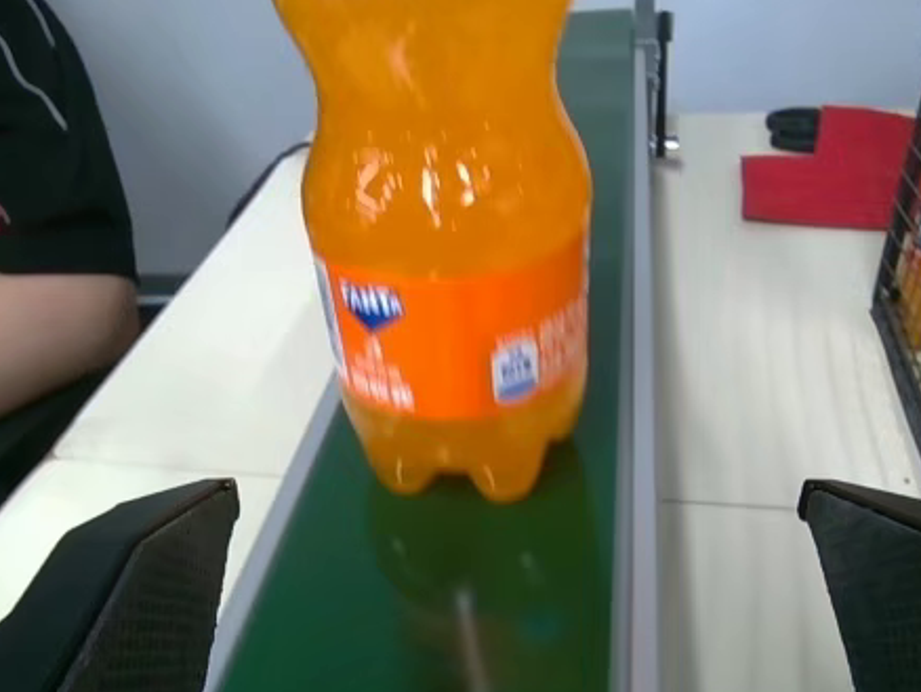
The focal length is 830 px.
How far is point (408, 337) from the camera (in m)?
0.175
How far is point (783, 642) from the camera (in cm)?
23.6
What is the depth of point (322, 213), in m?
0.173
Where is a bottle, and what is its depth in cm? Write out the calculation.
Pixel: (446, 245)
Edge pixels: (305, 219), (591, 207)
Span in pixels = √((591 − 305)² + (219 − 207)²) = 286 px
Actual span ≈ 6.1 cm
Depth = focal length × actual span ÷ span in pixels = 830 × 6.1 ÷ 286 = 17.7 cm
